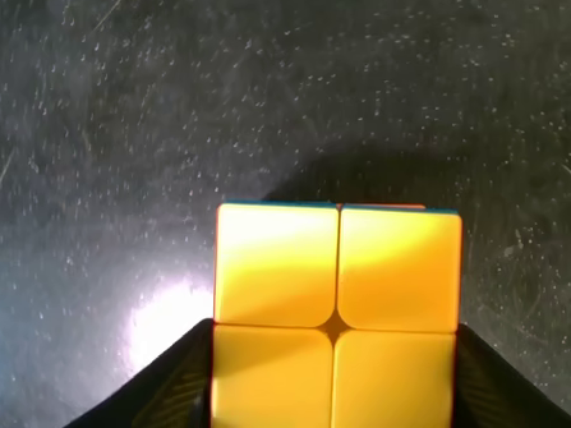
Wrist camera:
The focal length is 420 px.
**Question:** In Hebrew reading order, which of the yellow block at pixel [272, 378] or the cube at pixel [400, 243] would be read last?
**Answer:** the yellow block

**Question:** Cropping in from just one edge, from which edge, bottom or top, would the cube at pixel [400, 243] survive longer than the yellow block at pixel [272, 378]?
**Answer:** bottom

